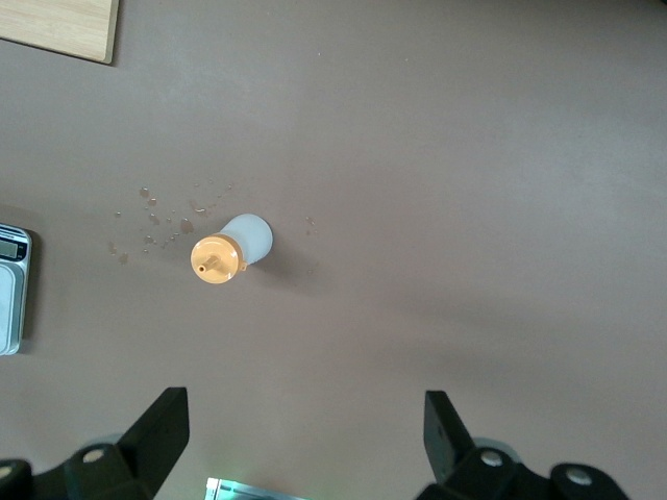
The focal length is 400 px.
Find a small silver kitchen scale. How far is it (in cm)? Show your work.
Pixel: (15, 240)
Endpoints: (15, 227), (15, 352)
Size in the image = 352 - 227 = 125 px
Physical size ≈ 19.5 cm
Depth = focal length * physical size / size in the image = 400 * 19.5 / 125 = 62.4 cm
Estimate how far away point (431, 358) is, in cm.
62.6
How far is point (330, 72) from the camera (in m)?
0.551
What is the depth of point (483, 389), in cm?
63.3
